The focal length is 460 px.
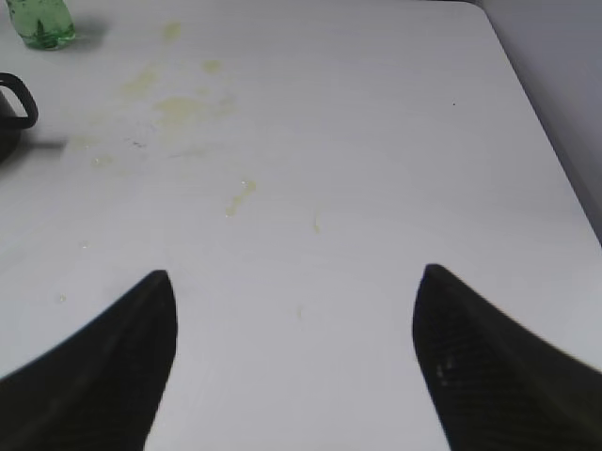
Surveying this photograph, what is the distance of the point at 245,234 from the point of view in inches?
14.90

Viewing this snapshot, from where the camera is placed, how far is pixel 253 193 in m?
0.406

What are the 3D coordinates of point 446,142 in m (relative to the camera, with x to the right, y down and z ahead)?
(0.141, -0.065, 0.454)

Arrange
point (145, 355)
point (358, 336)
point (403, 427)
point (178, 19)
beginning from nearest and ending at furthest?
point (145, 355) → point (403, 427) → point (358, 336) → point (178, 19)

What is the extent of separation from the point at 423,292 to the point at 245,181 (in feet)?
1.029

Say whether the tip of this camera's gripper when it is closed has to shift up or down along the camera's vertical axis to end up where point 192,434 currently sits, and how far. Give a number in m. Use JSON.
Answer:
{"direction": "down", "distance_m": 0.114}

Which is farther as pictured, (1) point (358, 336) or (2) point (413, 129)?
(2) point (413, 129)

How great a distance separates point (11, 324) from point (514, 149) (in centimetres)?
44.9

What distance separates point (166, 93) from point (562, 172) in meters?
0.399

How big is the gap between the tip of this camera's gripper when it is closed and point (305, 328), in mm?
218

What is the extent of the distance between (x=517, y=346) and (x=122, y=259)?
1.084 feet

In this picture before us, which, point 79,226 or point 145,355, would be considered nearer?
point 145,355

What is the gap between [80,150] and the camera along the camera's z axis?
1.411ft

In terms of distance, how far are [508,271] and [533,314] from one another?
0.037 metres

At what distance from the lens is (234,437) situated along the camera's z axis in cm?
28.6

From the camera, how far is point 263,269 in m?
0.360

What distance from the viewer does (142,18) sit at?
57.6 centimetres

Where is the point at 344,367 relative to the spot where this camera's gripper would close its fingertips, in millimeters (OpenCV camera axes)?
(30, 83, 194)

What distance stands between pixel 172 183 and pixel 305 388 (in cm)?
21.0

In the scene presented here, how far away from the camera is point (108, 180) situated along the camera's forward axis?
409 millimetres

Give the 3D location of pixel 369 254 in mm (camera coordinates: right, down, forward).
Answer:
(53, 37, 372)

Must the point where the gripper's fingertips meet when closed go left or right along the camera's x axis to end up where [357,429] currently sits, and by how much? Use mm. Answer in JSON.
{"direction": "right", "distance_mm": 36}

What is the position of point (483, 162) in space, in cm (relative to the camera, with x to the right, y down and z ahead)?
(17.1, -4.4, 44.0)

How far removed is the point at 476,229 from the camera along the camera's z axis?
39.1 cm

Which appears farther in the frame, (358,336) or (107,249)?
(107,249)

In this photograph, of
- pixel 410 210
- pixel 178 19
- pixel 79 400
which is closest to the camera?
pixel 79 400

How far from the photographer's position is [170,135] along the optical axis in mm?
446
